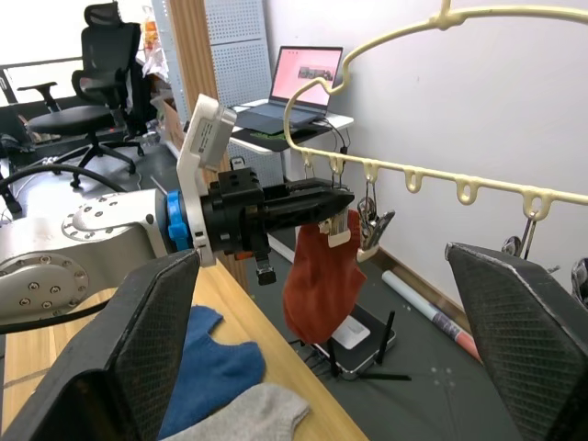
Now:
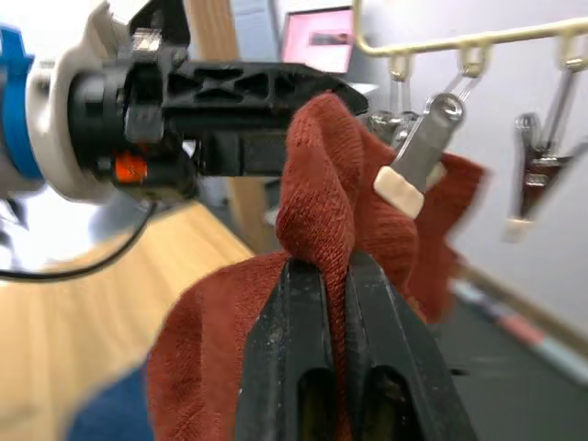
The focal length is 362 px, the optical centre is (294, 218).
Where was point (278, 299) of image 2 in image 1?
on the gripper
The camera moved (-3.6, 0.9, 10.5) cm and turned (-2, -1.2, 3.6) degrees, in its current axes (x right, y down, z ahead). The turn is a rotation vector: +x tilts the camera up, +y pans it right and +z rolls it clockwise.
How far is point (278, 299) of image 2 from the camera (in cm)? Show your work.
In image 1: it moves with the camera, so can't triangulate
Estimated depth: about 7.1 cm
